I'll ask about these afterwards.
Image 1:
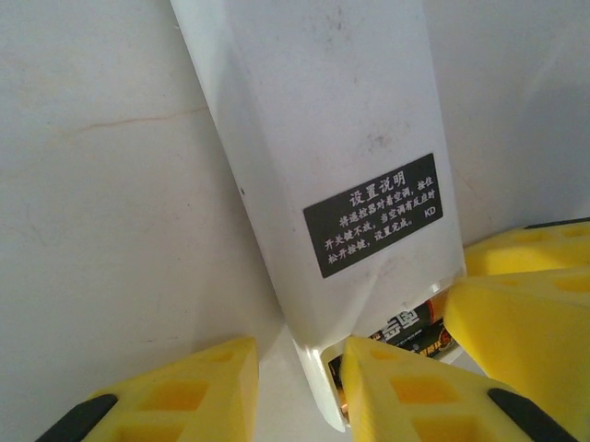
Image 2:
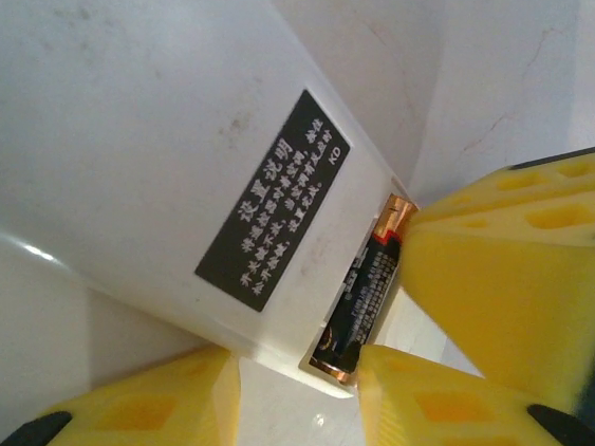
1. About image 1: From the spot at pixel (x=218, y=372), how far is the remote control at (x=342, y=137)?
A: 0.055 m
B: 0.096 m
A
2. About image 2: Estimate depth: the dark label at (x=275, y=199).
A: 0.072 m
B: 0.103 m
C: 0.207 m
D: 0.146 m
A
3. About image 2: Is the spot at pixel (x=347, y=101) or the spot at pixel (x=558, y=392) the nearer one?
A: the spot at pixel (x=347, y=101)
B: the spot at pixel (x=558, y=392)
B
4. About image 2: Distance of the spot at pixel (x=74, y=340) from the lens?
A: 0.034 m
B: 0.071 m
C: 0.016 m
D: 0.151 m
B
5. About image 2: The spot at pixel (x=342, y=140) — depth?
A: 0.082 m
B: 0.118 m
A
